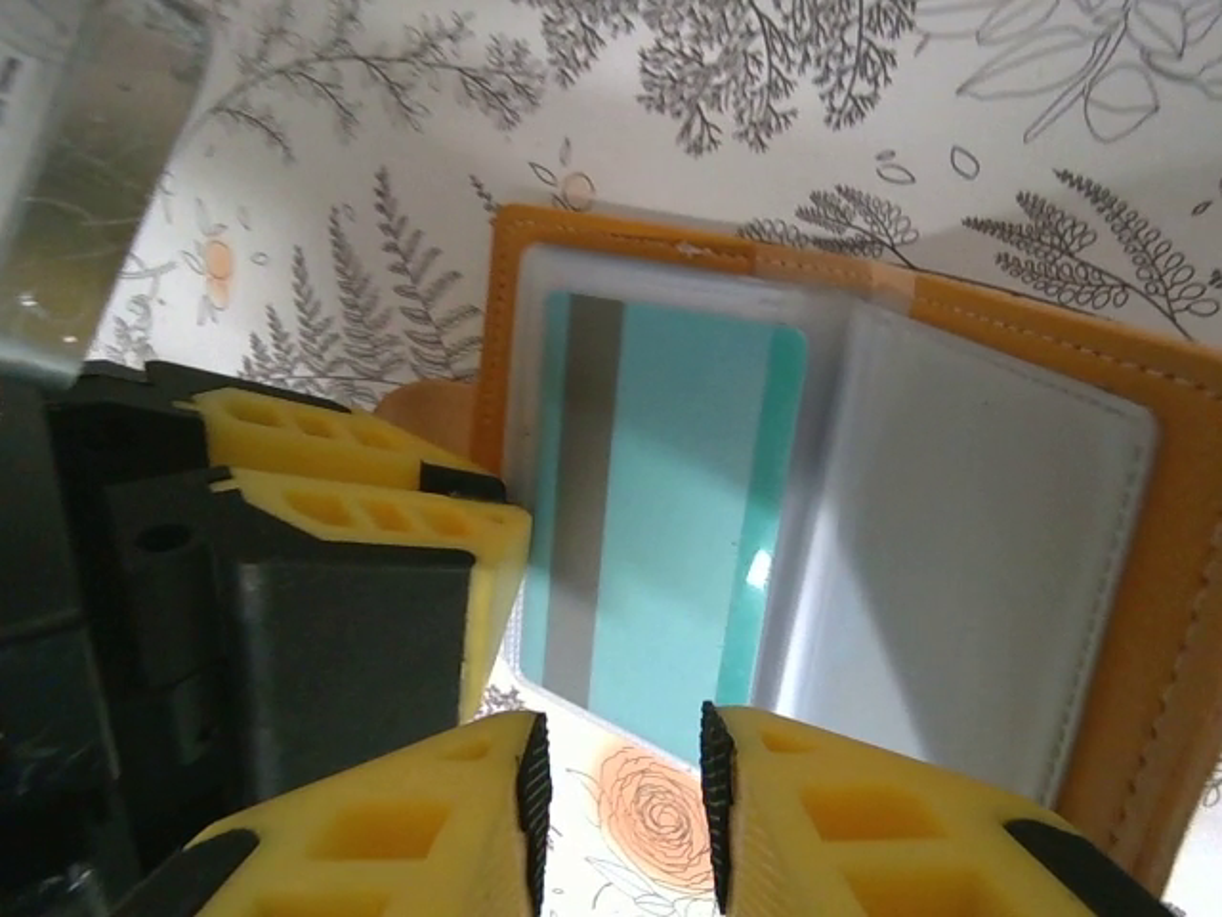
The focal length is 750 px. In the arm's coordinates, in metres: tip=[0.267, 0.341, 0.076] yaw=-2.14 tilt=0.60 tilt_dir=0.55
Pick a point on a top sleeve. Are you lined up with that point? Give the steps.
Top sleeve: pixel (661, 524)
Spot straight below the gripper: (759, 615)
Offset right in the picture ≈ -0.020 m
Offset up in the picture ≈ 0.015 m
Picture right, in the arm's axes = (cos(yaw), sin(yaw)) = (cos(-2.14), sin(-2.14)) = (-0.539, -0.842)
Picture up, in the arm's axes = (-sin(yaw), cos(yaw)) = (0.842, -0.539)
Move = offset right * picture right + offset up * picture up = -0.020 * (-0.539, -0.842) + 0.015 * (0.842, -0.539) = (0.023, 0.009) m
New position = tip + move = (0.267, 0.341) + (0.023, 0.009) = (0.290, 0.350) m
Distance to move = sqrt(0.023^2 + 0.009^2) = 0.025 m
Lined up (within 0.02 m)? 0.025 >= 0.02, so no
